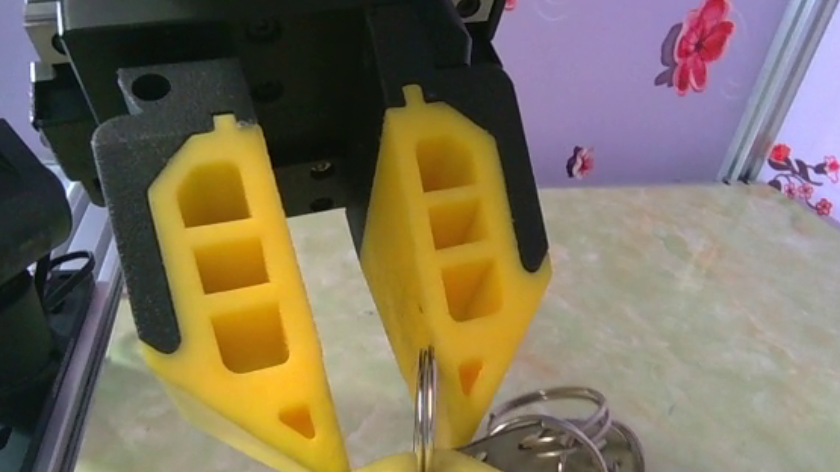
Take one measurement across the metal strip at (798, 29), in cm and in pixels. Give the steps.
Physical span ≈ 4.6 cm
Edges: (782, 22), (819, 39)
Apparent span = sqrt((819 - 782)^2 + (39 - 22)^2) = 41 px
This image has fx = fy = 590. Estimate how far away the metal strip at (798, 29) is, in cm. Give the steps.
Distance = focal length * physical span / apparent span = 590 * 4.6 / 41 = 66.2 cm
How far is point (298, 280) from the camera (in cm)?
9.8
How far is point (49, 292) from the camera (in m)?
0.409
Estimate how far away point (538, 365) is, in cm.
40.9
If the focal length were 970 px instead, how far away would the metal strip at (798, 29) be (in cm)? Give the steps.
Distance = focal length * physical span / apparent span = 970 * 4.6 / 41 = 108.8 cm
